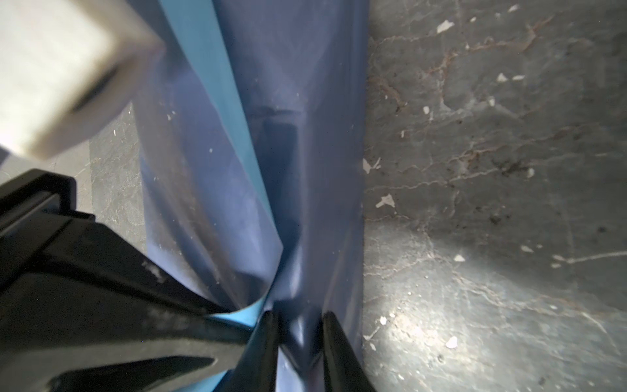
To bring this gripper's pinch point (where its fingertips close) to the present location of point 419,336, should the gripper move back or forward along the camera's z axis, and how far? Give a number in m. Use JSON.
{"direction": "forward", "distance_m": 0.036}

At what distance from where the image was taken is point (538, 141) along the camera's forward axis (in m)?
0.099

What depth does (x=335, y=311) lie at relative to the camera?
4.46 inches

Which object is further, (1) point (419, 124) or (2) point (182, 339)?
(1) point (419, 124)

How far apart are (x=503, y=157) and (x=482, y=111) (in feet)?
0.076

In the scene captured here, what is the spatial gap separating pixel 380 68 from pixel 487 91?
55mm

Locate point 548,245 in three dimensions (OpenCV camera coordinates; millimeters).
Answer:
(111, 21, 99)

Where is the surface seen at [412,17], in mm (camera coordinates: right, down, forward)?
(60, -92, 121)

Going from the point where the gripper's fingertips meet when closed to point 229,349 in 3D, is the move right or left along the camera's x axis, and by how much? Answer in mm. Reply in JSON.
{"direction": "left", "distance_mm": 32}

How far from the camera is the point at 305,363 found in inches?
3.25

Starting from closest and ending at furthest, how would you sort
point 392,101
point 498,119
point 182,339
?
1. point 182,339
2. point 498,119
3. point 392,101

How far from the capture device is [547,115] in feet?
0.316

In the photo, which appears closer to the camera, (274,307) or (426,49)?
(274,307)

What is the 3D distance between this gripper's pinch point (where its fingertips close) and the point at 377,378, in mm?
95

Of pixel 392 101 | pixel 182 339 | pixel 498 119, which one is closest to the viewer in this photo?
pixel 182 339

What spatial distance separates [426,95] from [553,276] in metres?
0.099

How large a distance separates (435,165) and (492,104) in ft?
0.115

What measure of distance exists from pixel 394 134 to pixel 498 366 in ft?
0.411

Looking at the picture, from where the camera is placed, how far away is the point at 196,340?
8.5cm

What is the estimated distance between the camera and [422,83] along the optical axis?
0.121m

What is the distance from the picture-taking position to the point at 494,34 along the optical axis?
104 mm

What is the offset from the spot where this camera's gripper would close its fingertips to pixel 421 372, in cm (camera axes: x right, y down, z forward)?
(7.1, 4.8, 3.7)

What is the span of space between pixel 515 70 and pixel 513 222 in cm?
6.6

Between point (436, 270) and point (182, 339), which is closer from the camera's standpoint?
point (182, 339)

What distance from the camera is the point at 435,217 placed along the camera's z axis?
123 mm

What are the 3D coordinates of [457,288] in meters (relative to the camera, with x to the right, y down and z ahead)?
(0.084, 0.047, 0.119)

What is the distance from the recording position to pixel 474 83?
0.109 m
